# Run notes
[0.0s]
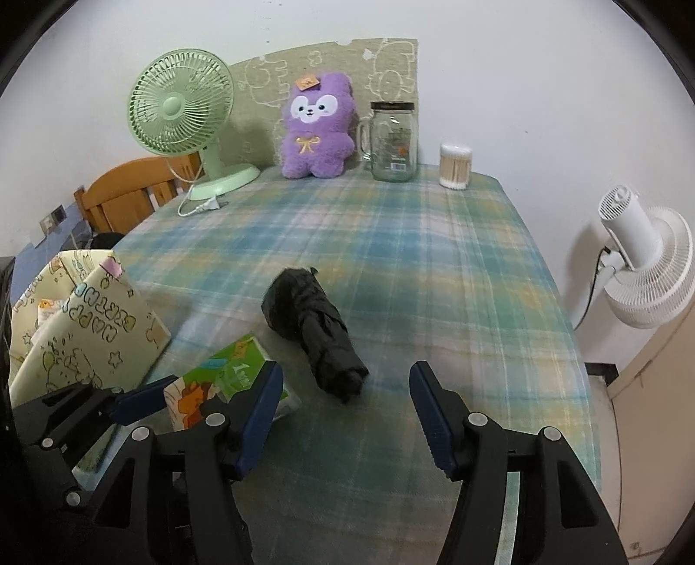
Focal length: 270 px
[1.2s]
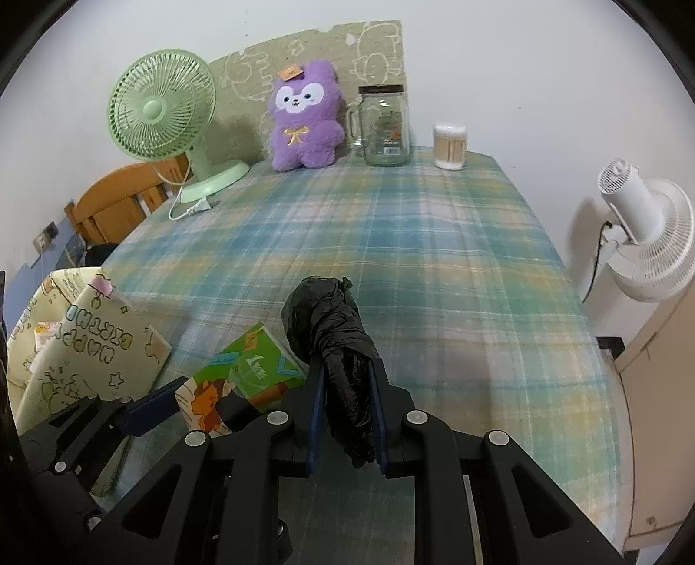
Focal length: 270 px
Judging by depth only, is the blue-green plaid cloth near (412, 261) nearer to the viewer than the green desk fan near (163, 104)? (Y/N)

Y

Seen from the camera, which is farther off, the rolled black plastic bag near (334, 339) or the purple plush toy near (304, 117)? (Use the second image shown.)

purple plush toy

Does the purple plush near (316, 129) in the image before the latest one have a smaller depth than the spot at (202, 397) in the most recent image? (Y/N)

N

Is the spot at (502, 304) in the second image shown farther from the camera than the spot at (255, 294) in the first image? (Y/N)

N

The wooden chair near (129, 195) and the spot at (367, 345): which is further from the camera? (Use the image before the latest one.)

wooden chair near (129, 195)

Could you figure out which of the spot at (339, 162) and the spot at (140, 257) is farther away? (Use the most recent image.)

spot at (339, 162)

